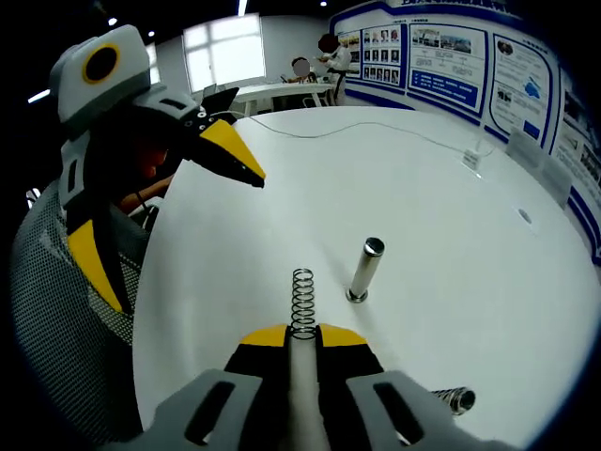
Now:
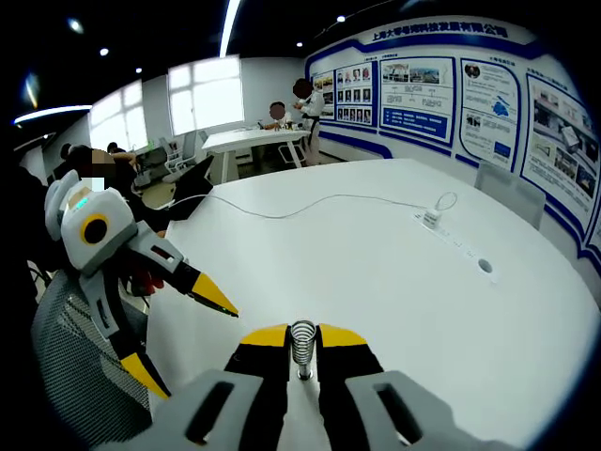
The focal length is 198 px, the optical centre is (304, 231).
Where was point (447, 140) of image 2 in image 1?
[476, 110]
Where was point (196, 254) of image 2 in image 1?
hidden
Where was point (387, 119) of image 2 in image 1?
[415, 82]
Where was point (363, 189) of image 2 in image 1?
[398, 127]
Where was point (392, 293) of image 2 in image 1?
[445, 214]
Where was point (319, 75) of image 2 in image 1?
[345, 34]
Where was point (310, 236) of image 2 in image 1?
[347, 153]
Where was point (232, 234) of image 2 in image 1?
[258, 151]
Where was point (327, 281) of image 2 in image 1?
[372, 192]
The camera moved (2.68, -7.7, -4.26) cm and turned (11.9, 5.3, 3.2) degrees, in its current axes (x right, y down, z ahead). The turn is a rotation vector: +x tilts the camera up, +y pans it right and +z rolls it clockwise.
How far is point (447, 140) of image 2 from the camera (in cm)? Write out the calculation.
Same point in image 1: (476, 110)
Lens distortion: too large to triangulate
Depth ≈ 156.1 cm
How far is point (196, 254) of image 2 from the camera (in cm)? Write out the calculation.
Same point in image 1: hidden, so can't triangulate
Depth ≈ 34.2 cm
